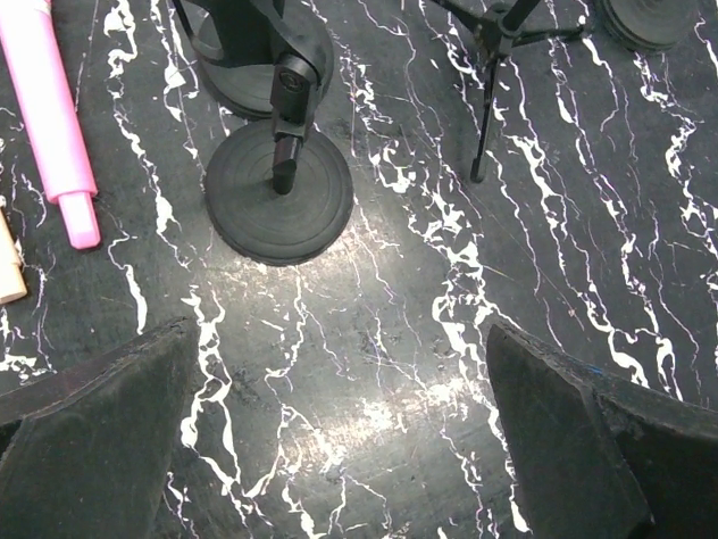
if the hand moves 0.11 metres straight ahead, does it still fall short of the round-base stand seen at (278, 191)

yes

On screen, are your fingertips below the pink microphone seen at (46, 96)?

Yes.

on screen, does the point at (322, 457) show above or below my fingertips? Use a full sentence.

The point at (322, 457) appears below the fingertips in the image.

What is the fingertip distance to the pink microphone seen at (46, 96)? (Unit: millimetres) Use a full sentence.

The pink microphone seen at (46, 96) sits 308 millimetres from the gripper's fingertips.

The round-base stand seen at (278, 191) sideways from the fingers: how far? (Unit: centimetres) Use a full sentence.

In the left-right direction, the round-base stand seen at (278, 191) is displaced from the claw by 4.9 centimetres left.

